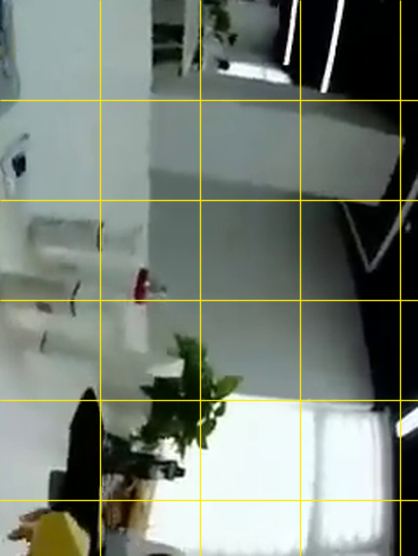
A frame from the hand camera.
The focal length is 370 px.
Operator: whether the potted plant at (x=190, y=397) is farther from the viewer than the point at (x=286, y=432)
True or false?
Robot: False
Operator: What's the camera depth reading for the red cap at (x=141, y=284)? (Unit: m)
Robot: I'd say 0.4 m.
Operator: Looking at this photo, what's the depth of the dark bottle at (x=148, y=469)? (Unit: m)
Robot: 0.8 m, roughly.
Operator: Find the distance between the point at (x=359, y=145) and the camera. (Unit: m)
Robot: Close to 2.6 m.
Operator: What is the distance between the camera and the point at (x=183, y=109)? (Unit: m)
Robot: Its depth is about 2.5 m.
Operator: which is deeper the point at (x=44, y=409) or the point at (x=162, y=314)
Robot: The point at (x=162, y=314) is the more distant one.
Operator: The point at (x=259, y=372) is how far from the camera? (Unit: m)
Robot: Looks like 2.6 m.
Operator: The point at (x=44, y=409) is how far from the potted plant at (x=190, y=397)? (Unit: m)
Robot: Best guess: 0.6 m.
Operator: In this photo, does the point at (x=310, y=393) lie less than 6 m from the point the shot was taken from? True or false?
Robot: True
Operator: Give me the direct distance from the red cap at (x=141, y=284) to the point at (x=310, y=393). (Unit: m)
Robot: It's about 2.4 m.
